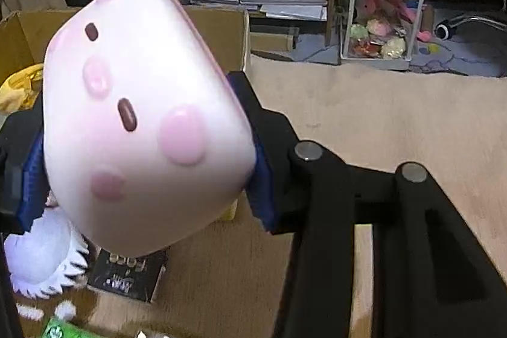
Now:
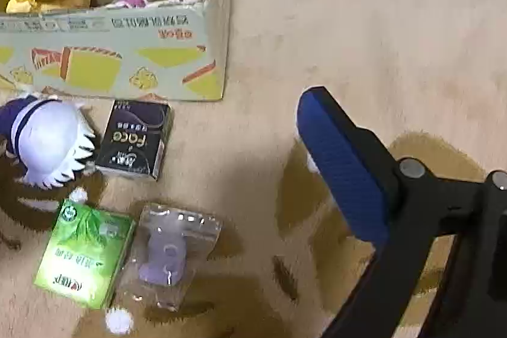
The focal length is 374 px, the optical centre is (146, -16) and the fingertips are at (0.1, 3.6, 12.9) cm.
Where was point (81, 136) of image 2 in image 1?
[73, 252]
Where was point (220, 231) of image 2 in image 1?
out of view
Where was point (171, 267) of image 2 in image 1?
out of view
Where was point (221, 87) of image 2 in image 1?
[233, 208]
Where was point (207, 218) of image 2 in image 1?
out of view
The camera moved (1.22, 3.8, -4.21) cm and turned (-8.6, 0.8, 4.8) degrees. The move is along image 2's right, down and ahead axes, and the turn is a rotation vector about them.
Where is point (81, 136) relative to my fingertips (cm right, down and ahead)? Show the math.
Match in image 1: (73, 252)
Lens distortion: too large to triangulate
Estimated depth ≈ 28.1 cm
Right of the camera ≈ -5.3 cm
Down from the camera ≈ 12.4 cm
From the fingertips = (right, down, depth) − fingertips = (-5.3, 12.4, 28.1) − (0.1, 3.6, 12.9) = (-5.4, 8.8, 15.2) cm
Between the fingers? no
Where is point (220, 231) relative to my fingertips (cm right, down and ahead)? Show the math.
Match in image 1: out of view, so can't triangulate
Estimated depth ≈ 21.9 cm
Right of the camera ≈ 5.2 cm
Down from the camera ≈ 17.6 cm
From the fingertips = (right, down, depth) − fingertips = (5.2, 17.6, 21.9) − (0.1, 3.6, 12.9) = (5.1, 14.0, 9.0) cm
Between the fingers? no
